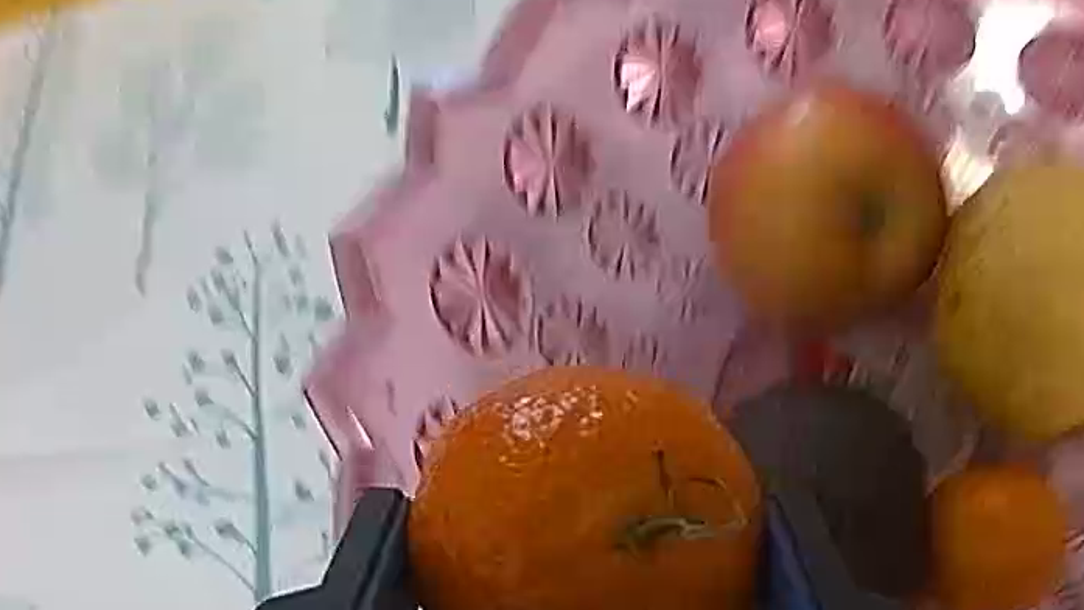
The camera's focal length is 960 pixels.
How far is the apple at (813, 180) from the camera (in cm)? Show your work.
True span ≈ 6.0 cm
Edges: (773, 105), (885, 315)
Apparent span = √((885 - 773)² + (315 - 105)²) = 238 px
Distance = focal length × true span / apparent span = 960 × 6.0 / 238 = 24.2 cm
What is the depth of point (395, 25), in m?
0.353
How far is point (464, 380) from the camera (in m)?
0.232
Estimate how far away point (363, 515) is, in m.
0.109
